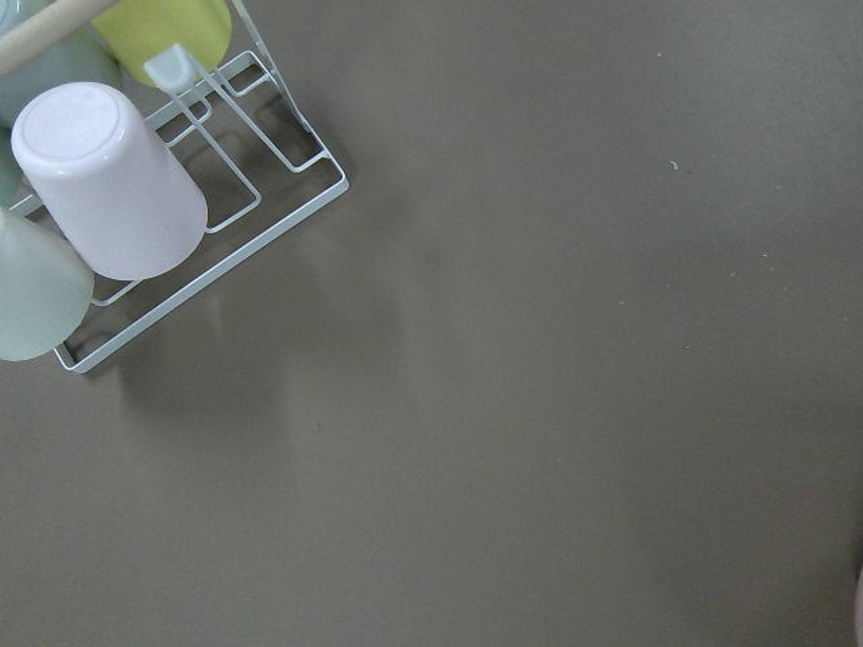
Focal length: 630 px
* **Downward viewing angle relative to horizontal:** 76°
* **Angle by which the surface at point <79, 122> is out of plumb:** 82°
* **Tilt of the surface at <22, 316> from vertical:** 16°
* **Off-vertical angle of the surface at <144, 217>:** 14°
